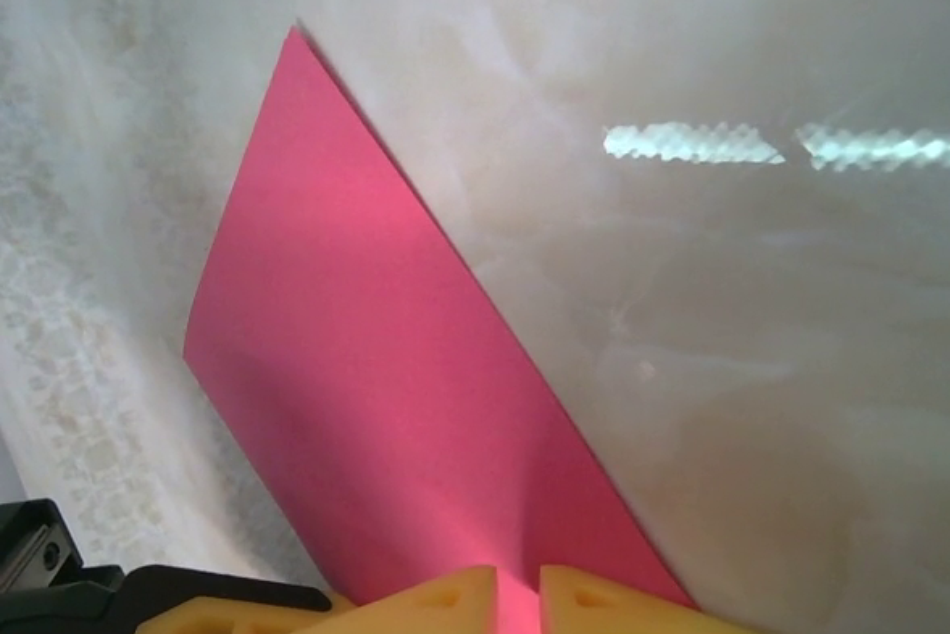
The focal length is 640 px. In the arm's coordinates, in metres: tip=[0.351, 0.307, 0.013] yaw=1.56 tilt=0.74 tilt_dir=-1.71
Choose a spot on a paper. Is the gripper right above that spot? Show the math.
Paper: at (413, 444)
Spot straight below the gripper: (533, 584)
Error right in the picture: about -0.025 m
Error up in the picture: about 0.015 m
Picture right, in the arm's axes = (cos(yaw), sin(yaw)) = (cos(1.56), sin(1.56)) = (0.011, 1.000)
Picture up, in the arm's axes = (-sin(yaw), cos(yaw)) = (-1.000, 0.011)
Move = error right * picture right + error up * picture up = -0.025 * (0.011, 1.000) + 0.015 * (-1.000, 0.011) = (-0.015, -0.025) m
Target = tip + move = (0.351, 0.307) + (-0.015, -0.025) = (0.336, 0.282) m
Length of the move = sqrt((-0.015)^2 + (-0.025)^2) = 0.029 m
Lined up (within 0.02 m)? 0.029 >= 0.02, so no
